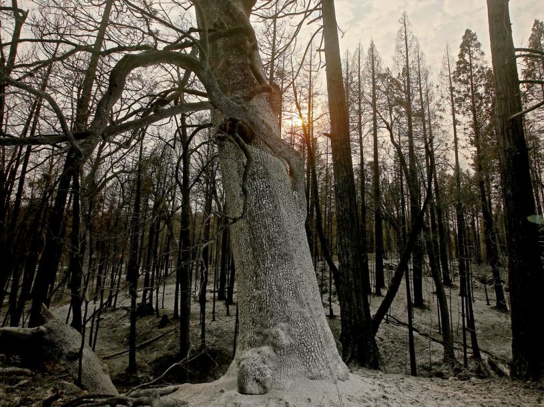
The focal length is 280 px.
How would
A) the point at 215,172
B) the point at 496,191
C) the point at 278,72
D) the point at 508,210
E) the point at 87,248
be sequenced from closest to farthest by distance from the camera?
the point at 87,248 → the point at 508,210 → the point at 215,172 → the point at 278,72 → the point at 496,191

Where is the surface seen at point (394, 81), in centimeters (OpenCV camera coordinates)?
(571, -569, 1299)

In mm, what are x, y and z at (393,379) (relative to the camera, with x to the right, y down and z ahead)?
(1147, 1659, 2622)

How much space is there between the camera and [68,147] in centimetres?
238

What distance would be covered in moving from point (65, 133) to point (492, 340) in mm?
13859

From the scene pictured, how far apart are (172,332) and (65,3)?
1026cm

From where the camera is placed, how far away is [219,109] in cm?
229

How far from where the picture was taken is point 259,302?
1.98 meters

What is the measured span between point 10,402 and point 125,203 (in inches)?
126

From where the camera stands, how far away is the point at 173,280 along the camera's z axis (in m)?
22.3

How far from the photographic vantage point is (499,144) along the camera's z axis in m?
3.99

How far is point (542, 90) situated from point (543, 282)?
15.3 meters

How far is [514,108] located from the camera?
3.86 m

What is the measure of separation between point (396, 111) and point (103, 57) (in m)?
13.0

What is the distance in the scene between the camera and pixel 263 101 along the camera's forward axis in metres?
2.59

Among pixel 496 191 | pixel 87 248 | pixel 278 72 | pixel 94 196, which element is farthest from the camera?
pixel 496 191

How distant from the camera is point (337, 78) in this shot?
4.23 meters

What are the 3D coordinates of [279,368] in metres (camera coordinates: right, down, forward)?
(0.05, 1.07, 1.82)

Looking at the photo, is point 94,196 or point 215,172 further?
point 215,172

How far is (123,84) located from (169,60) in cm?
42

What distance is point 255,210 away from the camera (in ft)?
7.09

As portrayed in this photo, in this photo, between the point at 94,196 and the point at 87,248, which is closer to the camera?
the point at 87,248
